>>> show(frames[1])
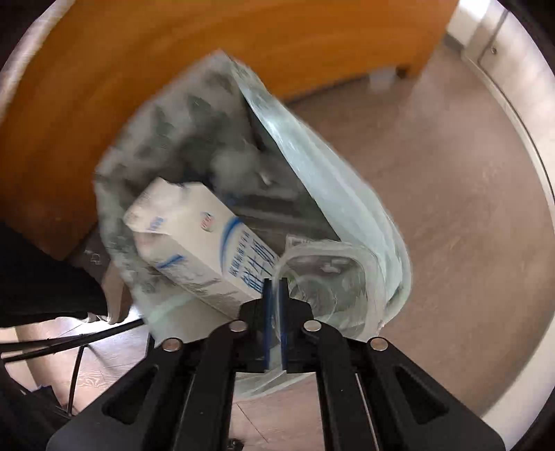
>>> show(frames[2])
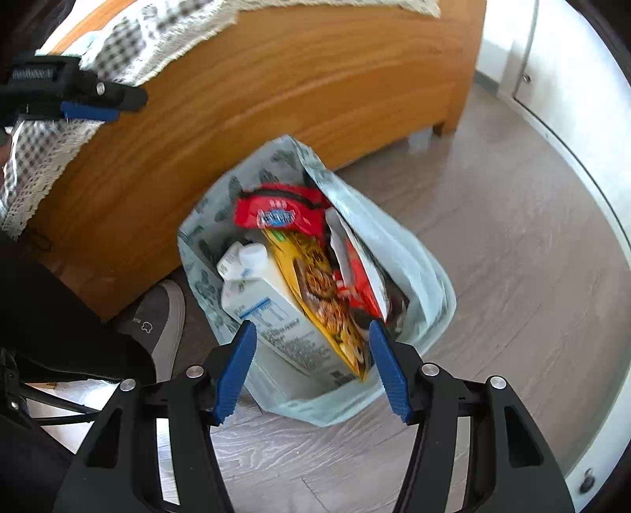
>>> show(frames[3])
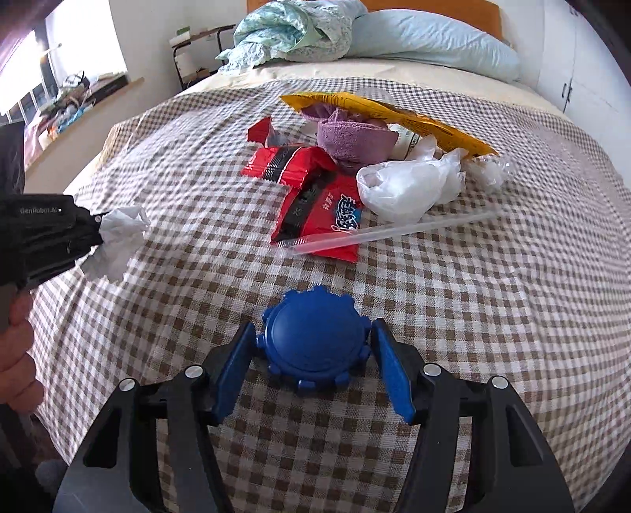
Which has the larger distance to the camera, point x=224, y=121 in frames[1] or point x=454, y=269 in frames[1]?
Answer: Point x=454, y=269 in frames[1].
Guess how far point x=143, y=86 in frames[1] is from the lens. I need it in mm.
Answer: ~161 mm.
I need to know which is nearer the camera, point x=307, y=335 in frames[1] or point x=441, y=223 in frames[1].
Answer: Point x=307, y=335 in frames[1].
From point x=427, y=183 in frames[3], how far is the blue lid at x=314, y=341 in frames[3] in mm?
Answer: ~130 mm.
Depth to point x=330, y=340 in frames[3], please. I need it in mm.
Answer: ~104 mm.
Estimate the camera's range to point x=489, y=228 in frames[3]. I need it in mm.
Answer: ~170 mm.
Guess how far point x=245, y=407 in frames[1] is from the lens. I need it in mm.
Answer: ~311 mm.
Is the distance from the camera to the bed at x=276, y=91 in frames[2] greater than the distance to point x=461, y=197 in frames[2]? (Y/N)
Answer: N.
